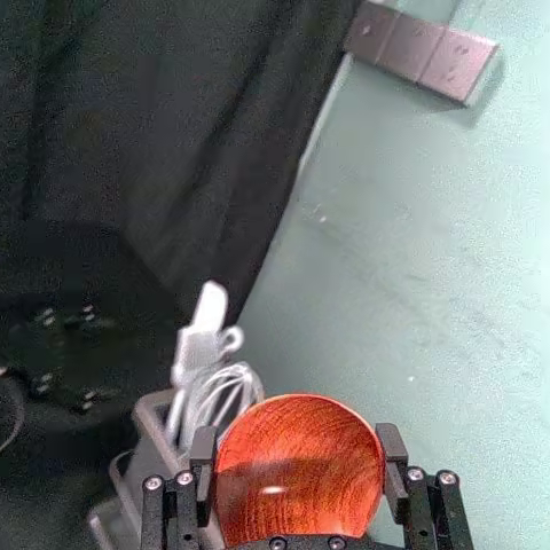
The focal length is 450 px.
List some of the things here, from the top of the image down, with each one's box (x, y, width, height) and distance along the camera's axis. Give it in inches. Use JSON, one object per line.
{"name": "white cable", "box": [180, 362, 85, 89], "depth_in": 13.0}
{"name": "gray plastic bin", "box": [88, 390, 137, 160], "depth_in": 16.5}

